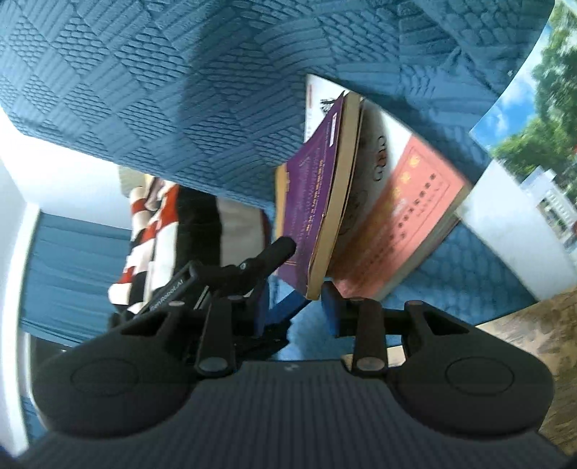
depth to point (395, 164): 16 centimeters.
distance camera to point (103, 254): 231 centimeters.
closer one (point (442, 328), point (457, 260)): Point (442, 328).
true distance point (395, 164) to point (103, 254): 300 centimeters.
point (80, 229) depth (from camera): 224 centimeters.
